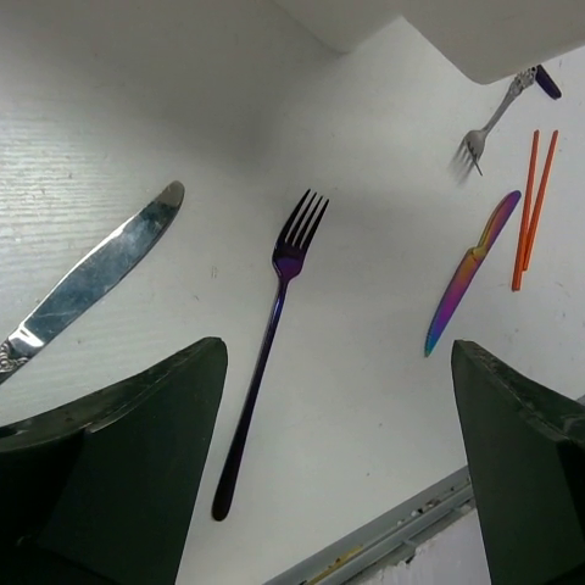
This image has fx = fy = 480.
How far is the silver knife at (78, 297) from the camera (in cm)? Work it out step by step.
Real size ≈ 1.9 cm
Endpoints: (62, 279), (88, 308)
Apparent size = √((88 - 62)² + (308 - 279)²) = 39 px
Distance = focal length × real size / apparent size = 480 × 1.9 / 39 = 23.4 cm
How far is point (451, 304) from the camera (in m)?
0.426
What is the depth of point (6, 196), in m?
0.227
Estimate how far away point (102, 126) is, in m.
0.255
